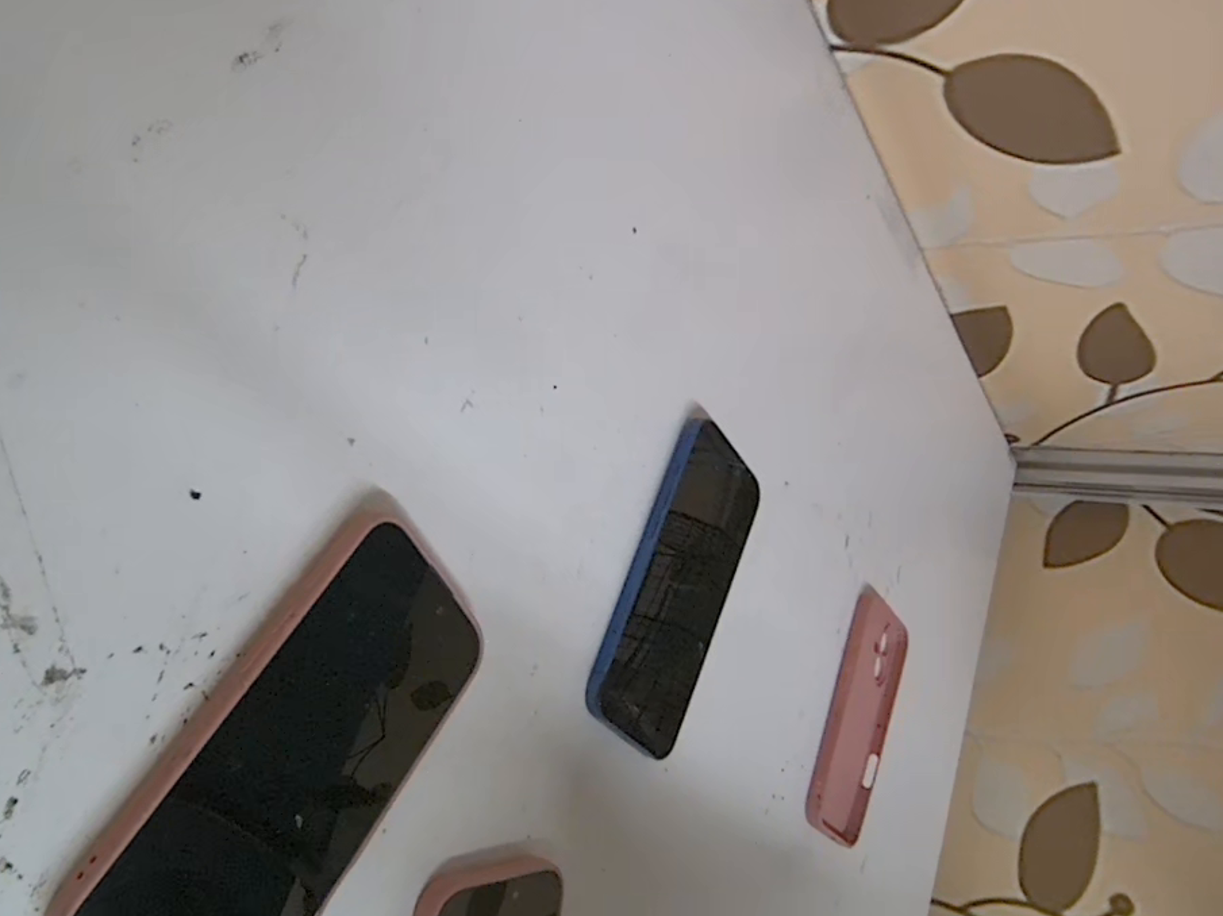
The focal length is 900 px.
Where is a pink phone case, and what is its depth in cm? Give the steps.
Position in the image: (876, 645)
Endpoints: (829, 835), (888, 606)
Apparent size = sqrt((888 - 829)**2 + (835 - 606)**2) = 236 px
Physical size ~ 15.2 cm
Distance from the camera = focal length * physical size / apparent size = 900 * 15.2 / 236 = 58.0 cm
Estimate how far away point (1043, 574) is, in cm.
88.3
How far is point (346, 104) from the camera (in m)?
0.288
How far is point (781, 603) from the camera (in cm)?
52.9
